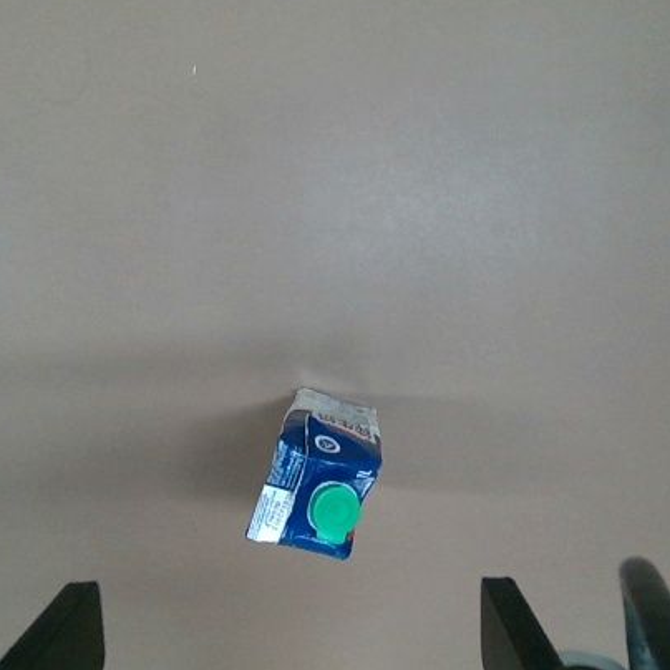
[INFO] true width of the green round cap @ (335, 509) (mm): 31
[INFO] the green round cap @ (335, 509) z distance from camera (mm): 398
